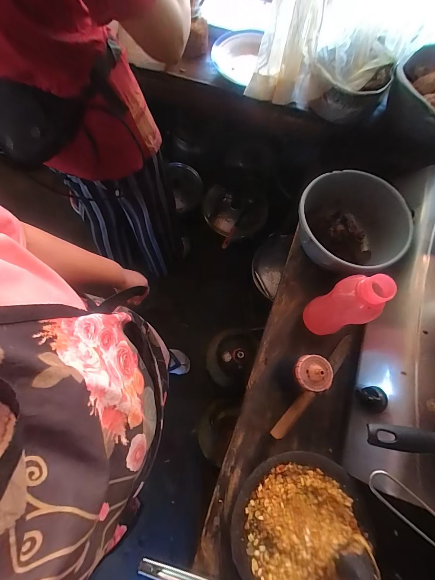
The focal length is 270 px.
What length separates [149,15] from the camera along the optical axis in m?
0.384

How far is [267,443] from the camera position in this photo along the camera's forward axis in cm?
55.5

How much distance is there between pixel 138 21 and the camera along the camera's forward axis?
15.84 inches

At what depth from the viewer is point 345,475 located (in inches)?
19.22

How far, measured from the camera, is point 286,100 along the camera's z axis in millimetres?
665

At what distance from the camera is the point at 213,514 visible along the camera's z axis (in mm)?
505

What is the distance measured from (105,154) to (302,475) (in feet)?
2.484

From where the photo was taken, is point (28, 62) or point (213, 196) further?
point (213, 196)

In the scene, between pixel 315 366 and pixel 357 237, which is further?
pixel 357 237

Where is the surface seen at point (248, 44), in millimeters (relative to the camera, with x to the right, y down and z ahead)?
(73, -581, 644)

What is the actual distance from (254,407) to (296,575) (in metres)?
0.262

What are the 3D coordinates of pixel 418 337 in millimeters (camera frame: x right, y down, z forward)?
(372, 88, 504)

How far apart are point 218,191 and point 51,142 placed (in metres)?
0.885

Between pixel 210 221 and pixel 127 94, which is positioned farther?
pixel 210 221

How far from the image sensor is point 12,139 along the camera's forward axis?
0.549 metres

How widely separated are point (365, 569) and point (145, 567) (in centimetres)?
35.1

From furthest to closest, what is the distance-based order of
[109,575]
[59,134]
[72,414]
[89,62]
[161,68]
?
1. [109,575]
2. [161,68]
3. [59,134]
4. [89,62]
5. [72,414]

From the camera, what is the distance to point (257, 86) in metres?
0.627

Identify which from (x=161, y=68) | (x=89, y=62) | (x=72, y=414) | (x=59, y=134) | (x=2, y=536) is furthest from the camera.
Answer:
(x=161, y=68)

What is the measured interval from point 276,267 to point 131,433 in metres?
1.011

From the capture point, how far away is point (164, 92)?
72.0 cm

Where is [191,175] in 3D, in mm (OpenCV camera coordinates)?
(-135, -594, 1419)

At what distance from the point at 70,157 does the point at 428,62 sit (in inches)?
32.40
